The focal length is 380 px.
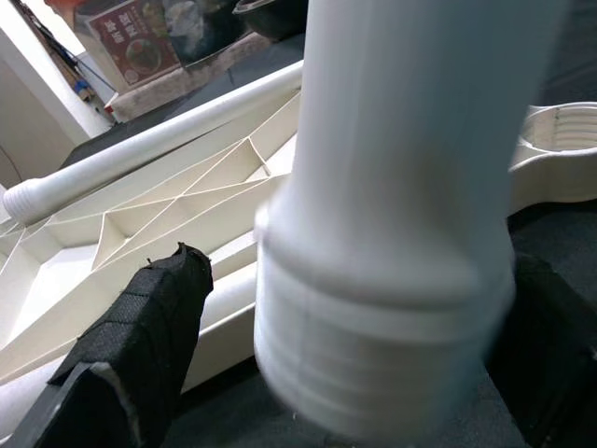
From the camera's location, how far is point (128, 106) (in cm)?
101.9

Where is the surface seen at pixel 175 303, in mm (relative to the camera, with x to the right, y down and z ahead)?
(-27, 17, 79)

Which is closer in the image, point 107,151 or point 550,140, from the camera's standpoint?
point 550,140

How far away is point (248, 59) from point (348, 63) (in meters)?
0.76

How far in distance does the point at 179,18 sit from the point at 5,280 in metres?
0.83

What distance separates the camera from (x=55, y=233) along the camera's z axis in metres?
0.39

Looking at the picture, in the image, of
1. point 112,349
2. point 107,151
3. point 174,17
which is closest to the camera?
point 112,349

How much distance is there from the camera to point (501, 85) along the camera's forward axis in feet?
0.20

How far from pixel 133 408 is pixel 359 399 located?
0.131 feet

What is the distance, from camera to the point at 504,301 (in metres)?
0.07

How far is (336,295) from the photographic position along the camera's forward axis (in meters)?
0.06

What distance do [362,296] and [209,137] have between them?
36.9 centimetres

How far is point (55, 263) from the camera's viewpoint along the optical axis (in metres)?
0.37

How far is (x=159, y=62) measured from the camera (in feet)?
3.31

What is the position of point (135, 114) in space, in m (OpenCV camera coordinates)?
(-0.461, -0.298, 1.033)

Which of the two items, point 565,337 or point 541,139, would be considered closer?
point 565,337

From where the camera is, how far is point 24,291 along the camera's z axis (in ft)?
1.12

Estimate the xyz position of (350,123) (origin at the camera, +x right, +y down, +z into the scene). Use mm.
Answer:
(8, -18, 68)

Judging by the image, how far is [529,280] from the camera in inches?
2.81

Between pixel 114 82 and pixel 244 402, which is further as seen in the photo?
pixel 114 82

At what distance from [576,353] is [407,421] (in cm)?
3.2

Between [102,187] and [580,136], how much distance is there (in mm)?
416

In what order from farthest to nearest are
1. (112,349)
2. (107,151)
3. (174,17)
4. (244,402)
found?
(174,17) > (107,151) > (244,402) > (112,349)
